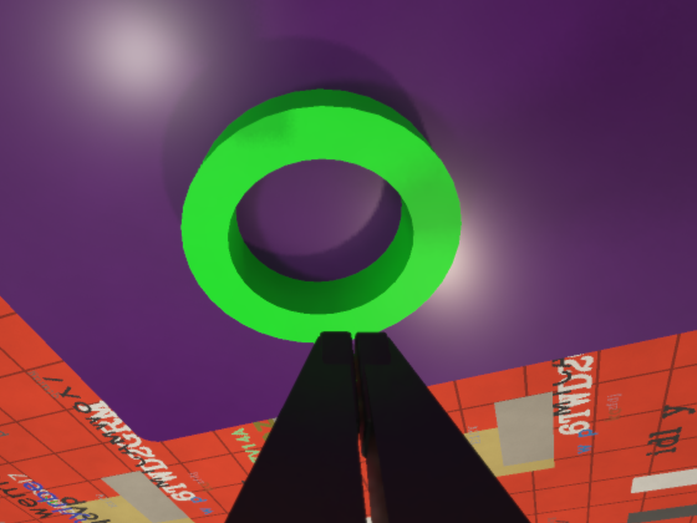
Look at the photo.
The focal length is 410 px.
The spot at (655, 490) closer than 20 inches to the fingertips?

yes

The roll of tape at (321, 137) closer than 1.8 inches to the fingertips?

no

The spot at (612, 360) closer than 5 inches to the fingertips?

no

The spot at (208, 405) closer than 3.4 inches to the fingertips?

no

